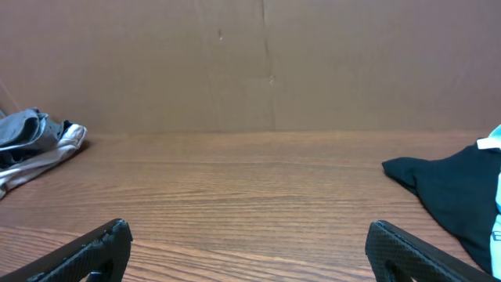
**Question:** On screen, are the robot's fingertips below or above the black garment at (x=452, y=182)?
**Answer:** Below.

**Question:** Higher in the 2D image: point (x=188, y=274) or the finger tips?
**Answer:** The finger tips.

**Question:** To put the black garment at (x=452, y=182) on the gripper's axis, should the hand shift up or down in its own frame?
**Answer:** Down.

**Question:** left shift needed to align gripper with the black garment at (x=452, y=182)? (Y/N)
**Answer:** N.

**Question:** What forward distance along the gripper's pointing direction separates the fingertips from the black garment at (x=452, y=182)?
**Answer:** Roughly 0.224 meters.

